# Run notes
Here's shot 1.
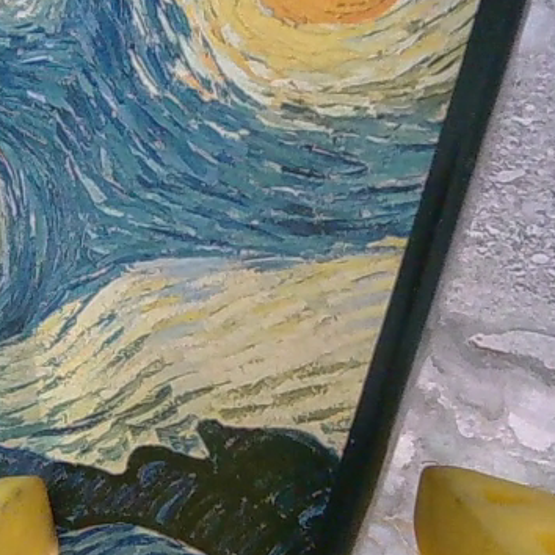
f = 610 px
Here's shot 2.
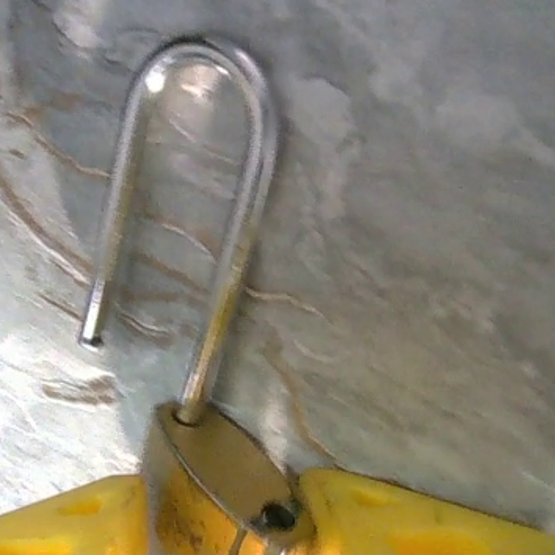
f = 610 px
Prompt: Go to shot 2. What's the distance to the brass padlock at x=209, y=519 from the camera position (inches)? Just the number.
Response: 3.3

